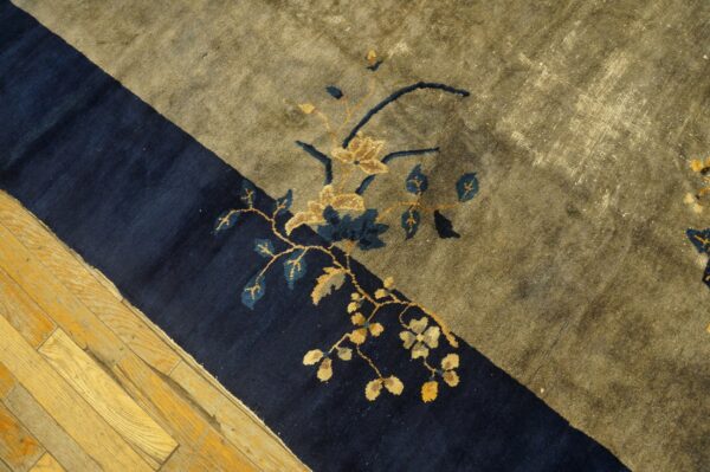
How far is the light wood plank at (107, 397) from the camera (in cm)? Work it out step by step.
Edge pixels: (47, 338), (168, 457)
Real size ≈ 33.3 cm
Size in the image = √((168 − 47)² + (457 − 338)²) = 170 px
Focal length ≈ 530 px
Depth = focal length × real size / size in the image = 530 × 33.3 / 170 = 103.8 cm
